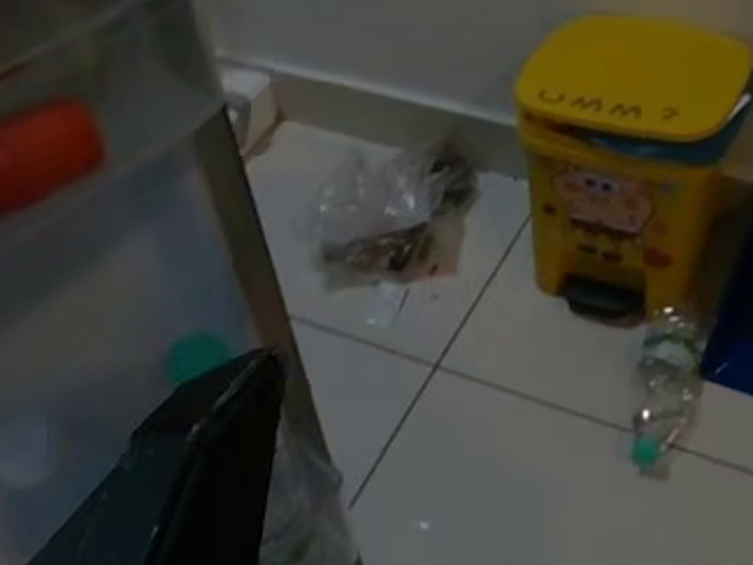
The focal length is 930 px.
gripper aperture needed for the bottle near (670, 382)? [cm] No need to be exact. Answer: about 6 cm
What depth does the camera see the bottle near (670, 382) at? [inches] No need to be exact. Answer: about 41 in
